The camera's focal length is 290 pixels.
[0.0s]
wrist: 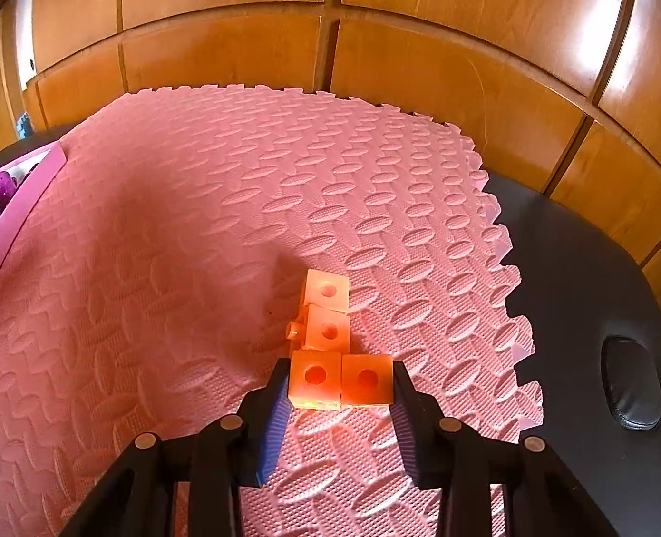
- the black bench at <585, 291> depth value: 22.2 centimetres
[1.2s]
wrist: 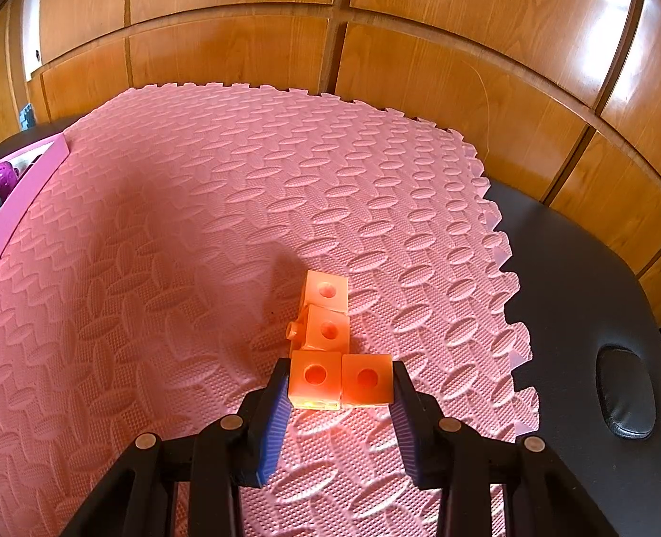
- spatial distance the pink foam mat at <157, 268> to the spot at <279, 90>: 35.0 centimetres
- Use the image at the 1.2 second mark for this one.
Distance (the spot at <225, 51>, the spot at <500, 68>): 38.9 centimetres
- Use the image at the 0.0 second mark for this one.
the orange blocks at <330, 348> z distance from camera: 11.4 centimetres
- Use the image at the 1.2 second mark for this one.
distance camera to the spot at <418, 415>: 8.0 centimetres
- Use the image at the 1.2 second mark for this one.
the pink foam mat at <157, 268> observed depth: 15.1 centimetres
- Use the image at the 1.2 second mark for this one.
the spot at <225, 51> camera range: 33.3 centimetres
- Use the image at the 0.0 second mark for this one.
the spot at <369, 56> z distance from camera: 31.4 centimetres
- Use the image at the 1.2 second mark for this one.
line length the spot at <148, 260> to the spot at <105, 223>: 6.2 centimetres
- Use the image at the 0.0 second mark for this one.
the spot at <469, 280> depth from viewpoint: 17.6 centimetres
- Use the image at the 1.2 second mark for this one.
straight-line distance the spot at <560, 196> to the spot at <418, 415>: 49.0 centimetres
